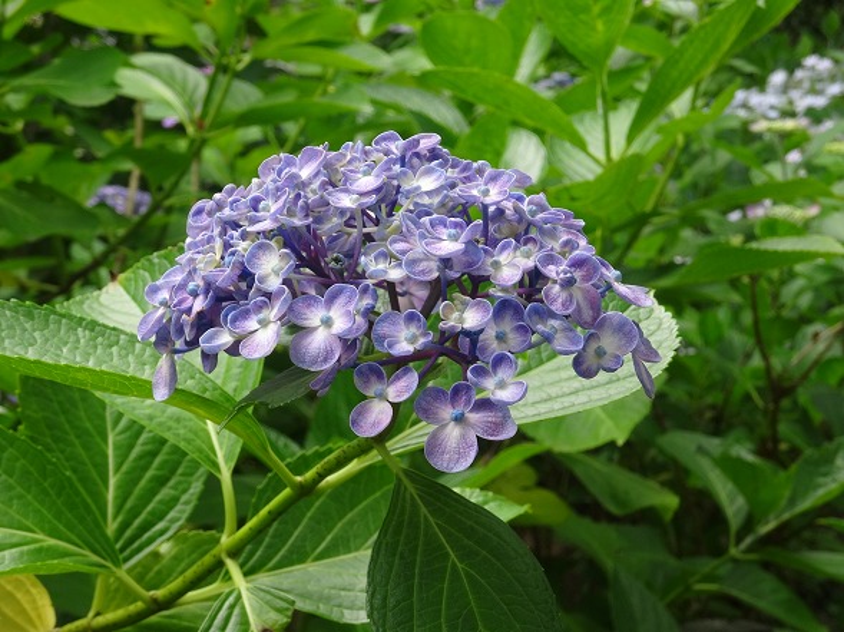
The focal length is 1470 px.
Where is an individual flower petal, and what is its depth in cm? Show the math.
Location: (452, 447)
Opposite edges: (426, 457), (475, 436)
Size in the image = sqrt((475 - 426)**2 + (457 - 436)**2) = 53 px
Physical size ~ 1.5 cm
Depth = focal length * physical size / size in the image = 1470 * 1.5 / 53 = 41.6 cm
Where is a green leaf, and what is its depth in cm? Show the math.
Location: (113, 465)
Opposite edges: (22, 381), (181, 526)
Size in the image = sqrt((181 - 22)**2 + (526 - 381)**2) = 215 px
Physical size ~ 8.2 cm
Depth = focal length * physical size / size in the image = 1470 * 8.2 / 215 = 56.1 cm
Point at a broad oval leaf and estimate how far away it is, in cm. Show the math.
Location: (467, 42)
Opposite edges: (422, 29), (512, 53)
Size in the image = sqrt((512 - 422)**2 + (53 - 29)**2) = 93 px
Physical size ~ 4.5 cm
Depth = focal length * physical size / size in the image = 1470 * 4.5 / 93 = 71.1 cm
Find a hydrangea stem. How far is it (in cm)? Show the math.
Location: (225, 548)
Opposite edges: (62, 631), (371, 444)
Size in the image = sqrt((371 - 62)**2 + (631 - 444)**2) = 361 px
Physical size ~ 12.0 cm
Depth = focal length * physical size / size in the image = 1470 * 12.0 / 361 = 48.9 cm
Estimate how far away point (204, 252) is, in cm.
44.4
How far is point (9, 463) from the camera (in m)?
0.504
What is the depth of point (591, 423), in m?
0.666
